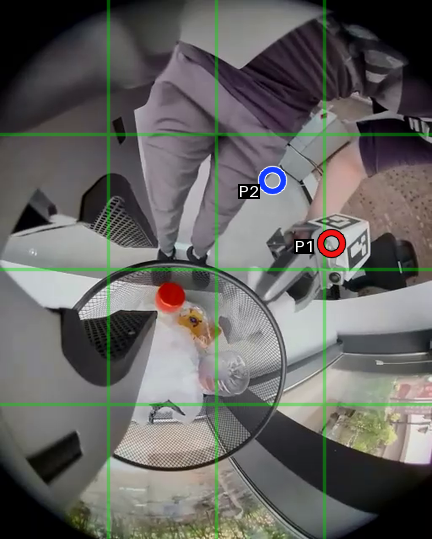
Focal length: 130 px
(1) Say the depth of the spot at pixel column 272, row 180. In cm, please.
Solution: It's about 139.0 cm away.
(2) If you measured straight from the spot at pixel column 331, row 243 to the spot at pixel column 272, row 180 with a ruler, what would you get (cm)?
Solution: Somewhere around 183.3 cm.
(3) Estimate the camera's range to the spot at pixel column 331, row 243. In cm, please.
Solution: I'd say 13.0 cm.
